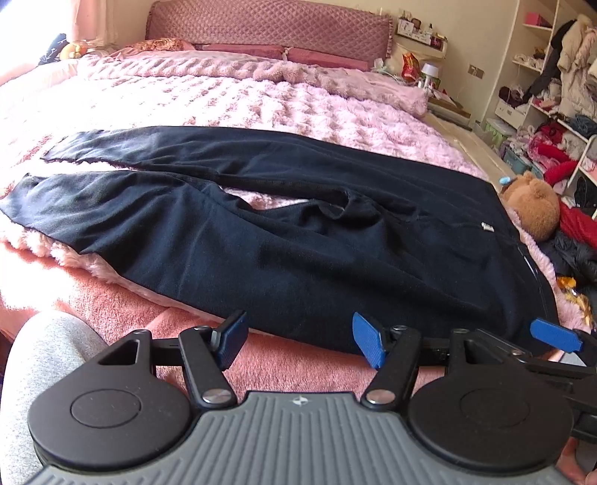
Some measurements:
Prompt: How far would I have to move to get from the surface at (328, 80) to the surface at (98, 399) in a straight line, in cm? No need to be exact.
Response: 102

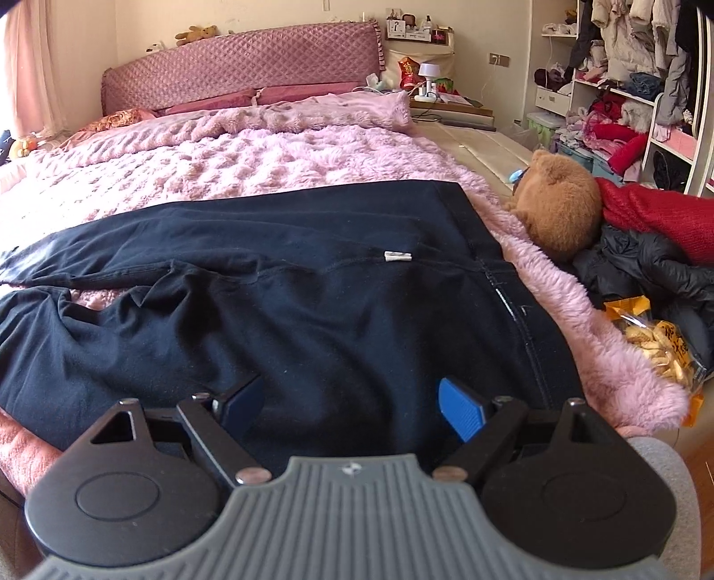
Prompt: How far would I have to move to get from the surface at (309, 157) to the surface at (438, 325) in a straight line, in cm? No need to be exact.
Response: 44

